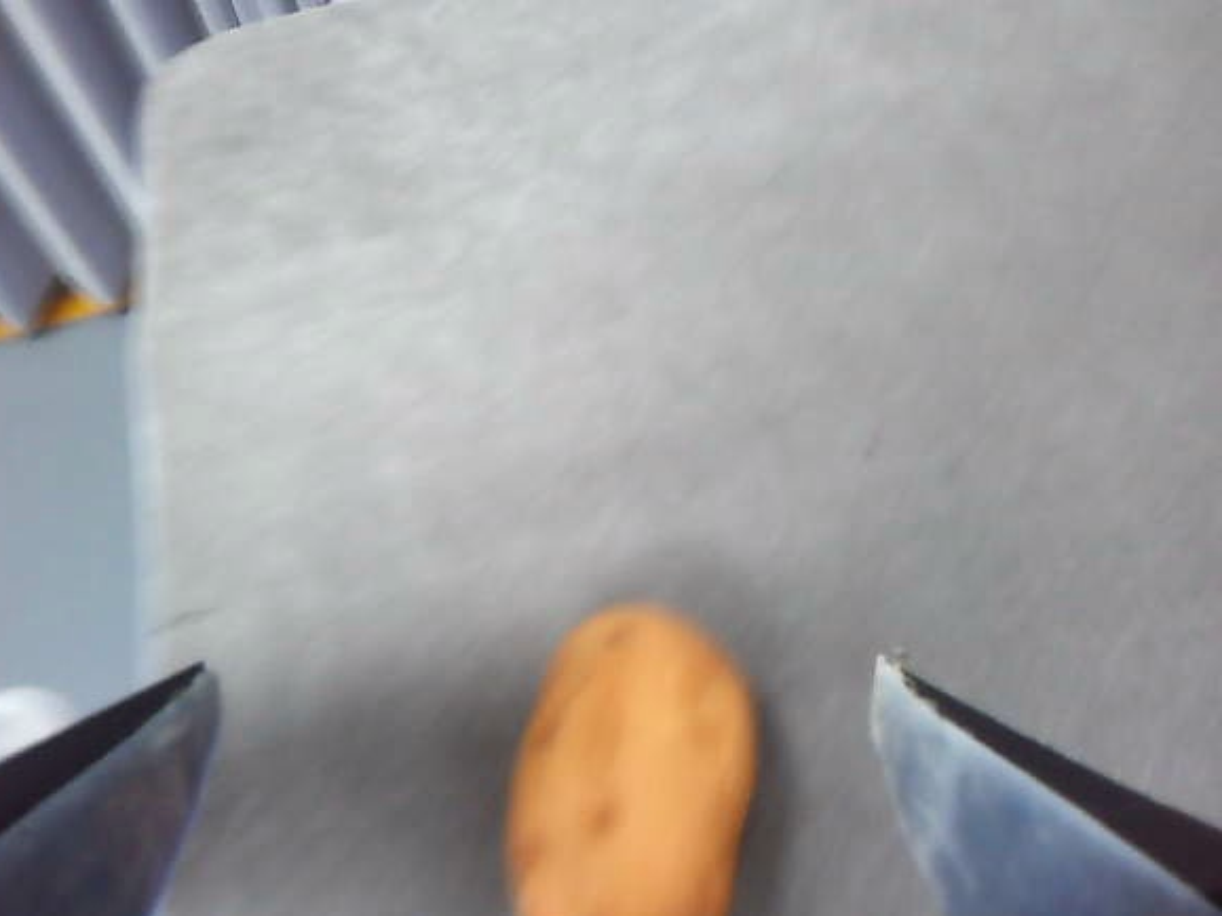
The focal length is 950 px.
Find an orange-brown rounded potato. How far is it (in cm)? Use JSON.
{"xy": [638, 754], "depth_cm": 24.0}
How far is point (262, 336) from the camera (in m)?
0.399
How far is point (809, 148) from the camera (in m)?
0.423
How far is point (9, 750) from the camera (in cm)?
31.3
